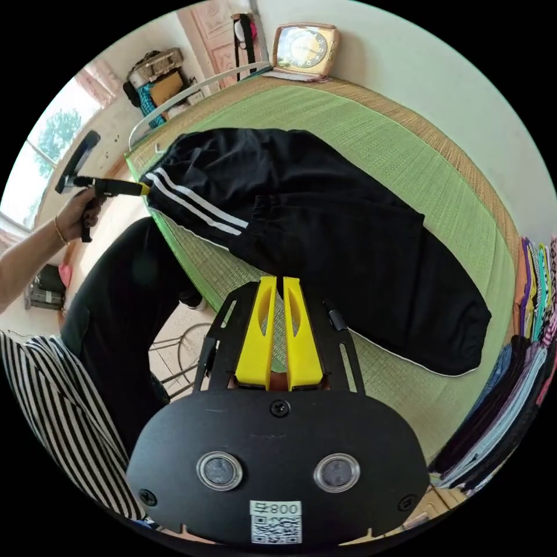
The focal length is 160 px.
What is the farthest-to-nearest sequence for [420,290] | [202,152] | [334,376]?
[202,152], [420,290], [334,376]

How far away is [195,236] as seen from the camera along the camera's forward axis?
0.885ft

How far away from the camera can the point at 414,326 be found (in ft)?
0.630

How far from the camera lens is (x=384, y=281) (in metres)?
0.210

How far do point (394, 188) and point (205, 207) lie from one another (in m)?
0.374

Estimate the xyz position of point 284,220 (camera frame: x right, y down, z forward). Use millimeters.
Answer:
(12, -99, 241)

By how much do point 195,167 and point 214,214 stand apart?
0.496ft

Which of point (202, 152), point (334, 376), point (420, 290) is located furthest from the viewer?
point (202, 152)

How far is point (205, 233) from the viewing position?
25.7 cm

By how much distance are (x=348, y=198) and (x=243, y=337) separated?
0.275m

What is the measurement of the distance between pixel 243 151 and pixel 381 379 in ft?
1.619

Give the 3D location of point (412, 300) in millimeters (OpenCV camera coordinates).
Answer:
(213, 25, 200)

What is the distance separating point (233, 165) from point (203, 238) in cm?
16.8

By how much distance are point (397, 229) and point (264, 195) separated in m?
0.237

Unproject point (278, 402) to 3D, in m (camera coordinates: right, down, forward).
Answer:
(0.001, 0.040, 0.046)

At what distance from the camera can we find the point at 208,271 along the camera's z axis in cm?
25.6

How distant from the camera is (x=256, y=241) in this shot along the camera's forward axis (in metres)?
0.235

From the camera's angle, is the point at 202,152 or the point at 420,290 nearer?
the point at 420,290

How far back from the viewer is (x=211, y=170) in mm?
273

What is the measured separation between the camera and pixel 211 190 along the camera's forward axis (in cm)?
25.6

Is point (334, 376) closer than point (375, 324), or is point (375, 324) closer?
point (334, 376)

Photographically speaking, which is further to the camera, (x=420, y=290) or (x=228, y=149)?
(x=228, y=149)

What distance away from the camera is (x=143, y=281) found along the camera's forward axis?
0.252 m
